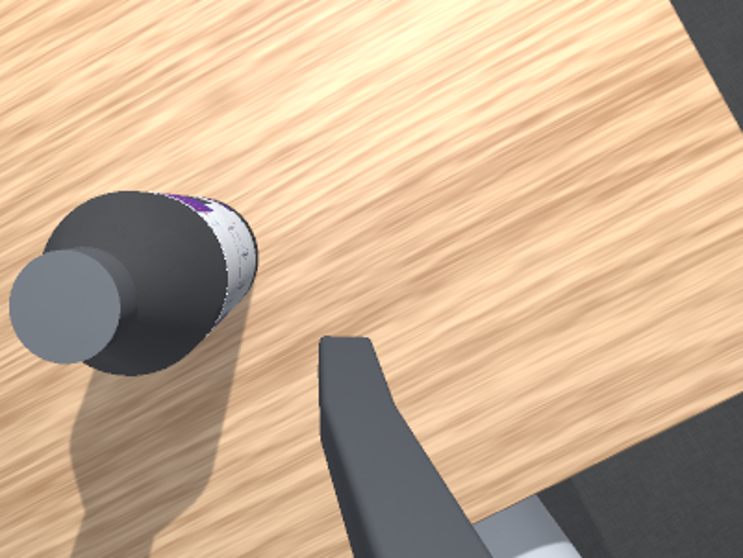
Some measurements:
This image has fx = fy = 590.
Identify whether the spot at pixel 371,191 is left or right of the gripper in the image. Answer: Pretty sure it's right.
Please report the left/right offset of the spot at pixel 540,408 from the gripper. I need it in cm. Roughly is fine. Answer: Estimate: 16 centimeters right.
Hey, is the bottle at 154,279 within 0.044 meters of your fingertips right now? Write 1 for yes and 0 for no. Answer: 0
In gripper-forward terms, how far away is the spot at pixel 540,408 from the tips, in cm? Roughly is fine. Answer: Approximately 15 centimeters.
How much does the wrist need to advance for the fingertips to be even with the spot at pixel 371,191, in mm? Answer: Something like 199 millimeters.
